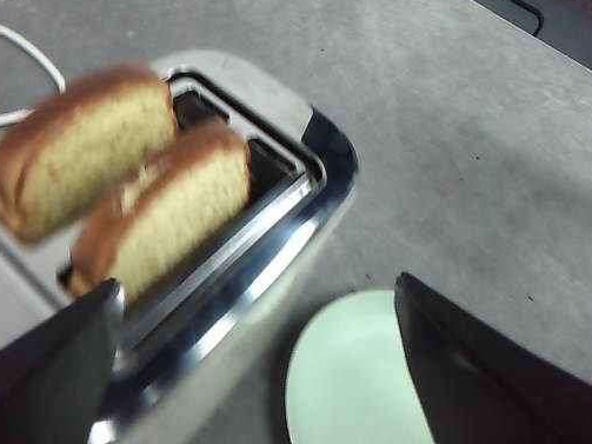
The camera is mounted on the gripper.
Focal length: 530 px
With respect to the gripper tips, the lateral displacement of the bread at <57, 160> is 10 cm to the left.
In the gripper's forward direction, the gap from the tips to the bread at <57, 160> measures 13 cm.
